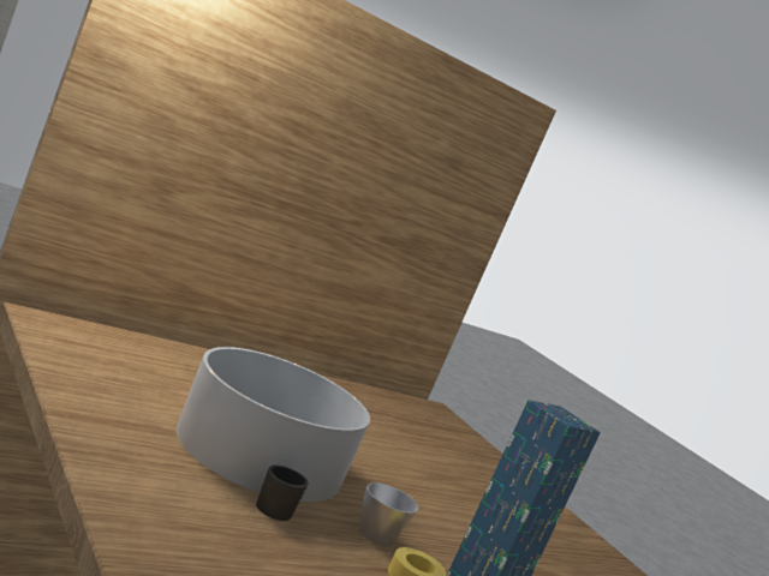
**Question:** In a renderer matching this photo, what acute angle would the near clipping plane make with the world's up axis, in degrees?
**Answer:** roughly 9°

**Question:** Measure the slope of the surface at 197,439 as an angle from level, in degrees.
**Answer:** roughly 89°

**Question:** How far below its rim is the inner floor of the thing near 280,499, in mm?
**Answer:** roughly 33 mm

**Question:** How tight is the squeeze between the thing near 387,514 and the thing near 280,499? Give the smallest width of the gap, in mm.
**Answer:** roughly 65 mm

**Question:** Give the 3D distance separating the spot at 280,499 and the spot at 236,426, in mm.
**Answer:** roughly 91 mm

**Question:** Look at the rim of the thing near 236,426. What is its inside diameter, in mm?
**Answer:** roughly 190 mm

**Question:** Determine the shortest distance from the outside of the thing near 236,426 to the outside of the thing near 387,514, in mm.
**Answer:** roughly 41 mm

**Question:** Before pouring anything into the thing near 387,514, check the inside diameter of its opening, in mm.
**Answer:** roughly 55 mm

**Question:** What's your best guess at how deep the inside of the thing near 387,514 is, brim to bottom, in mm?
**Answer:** roughly 43 mm

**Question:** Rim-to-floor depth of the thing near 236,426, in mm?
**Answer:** roughly 81 mm

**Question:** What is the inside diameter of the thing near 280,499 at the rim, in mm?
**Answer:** roughly 36 mm

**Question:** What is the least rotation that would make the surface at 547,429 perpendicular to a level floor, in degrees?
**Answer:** roughly 0°

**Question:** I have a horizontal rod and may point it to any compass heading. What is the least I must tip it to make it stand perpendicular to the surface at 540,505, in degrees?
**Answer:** roughly 0°

